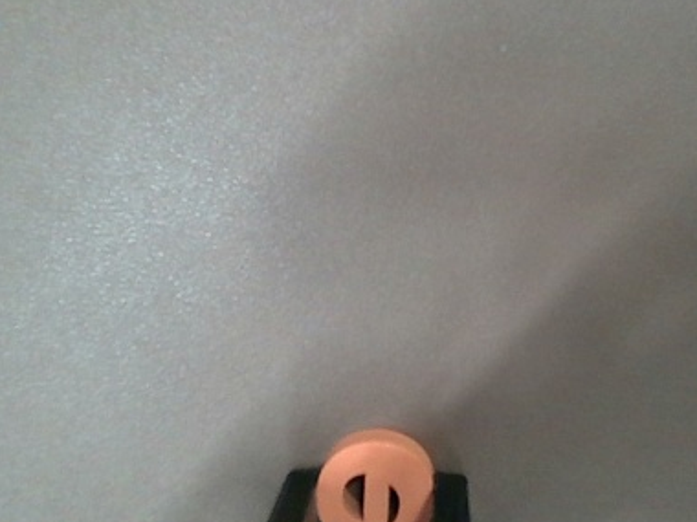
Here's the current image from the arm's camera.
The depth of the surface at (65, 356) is 163 millimeters.
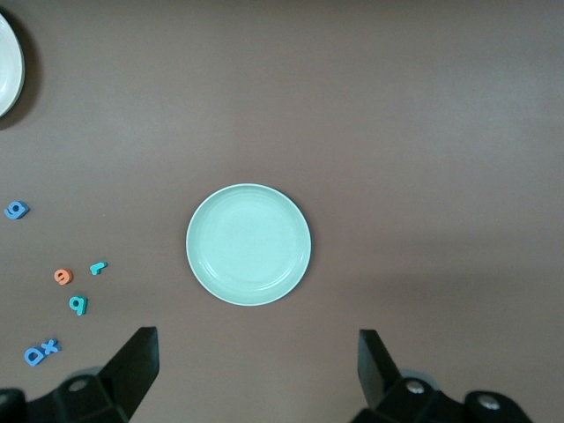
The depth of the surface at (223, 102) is 537 millimeters.
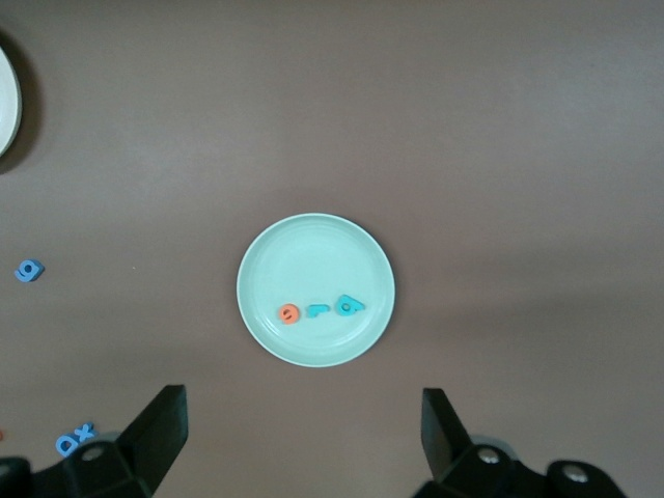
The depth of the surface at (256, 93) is 496 millimeters.
